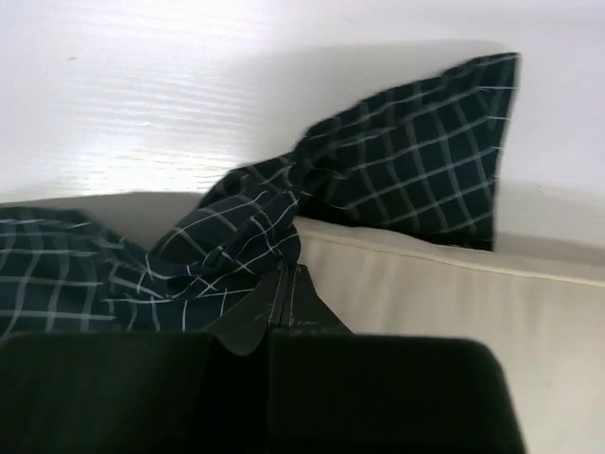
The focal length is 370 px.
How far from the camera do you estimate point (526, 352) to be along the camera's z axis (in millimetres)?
184

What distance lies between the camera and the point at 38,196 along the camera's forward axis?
0.666 feet

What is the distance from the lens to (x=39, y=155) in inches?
7.81

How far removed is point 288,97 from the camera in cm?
20.1

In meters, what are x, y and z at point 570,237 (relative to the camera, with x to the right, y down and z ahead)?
(0.166, 0.004, 0.223)

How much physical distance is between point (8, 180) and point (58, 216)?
33 millimetres

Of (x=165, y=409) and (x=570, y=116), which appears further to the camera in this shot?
(x=570, y=116)

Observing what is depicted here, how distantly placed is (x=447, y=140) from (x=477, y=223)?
0.052m

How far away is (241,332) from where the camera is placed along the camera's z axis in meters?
0.078

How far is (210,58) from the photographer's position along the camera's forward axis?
0.640 feet

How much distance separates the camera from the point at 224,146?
0.672 ft

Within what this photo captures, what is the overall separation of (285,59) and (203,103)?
0.166 ft

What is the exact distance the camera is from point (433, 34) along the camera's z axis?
7.77 inches

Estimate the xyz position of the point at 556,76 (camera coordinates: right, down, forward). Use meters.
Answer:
(0.143, -0.087, 0.202)

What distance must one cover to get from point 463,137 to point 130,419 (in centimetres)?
21.2

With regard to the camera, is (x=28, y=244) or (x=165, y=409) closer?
(x=165, y=409)

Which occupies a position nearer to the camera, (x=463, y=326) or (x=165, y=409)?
(x=165, y=409)

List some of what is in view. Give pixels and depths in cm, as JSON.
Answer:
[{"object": "pillow", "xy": [454, 303], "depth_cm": 18.2}]
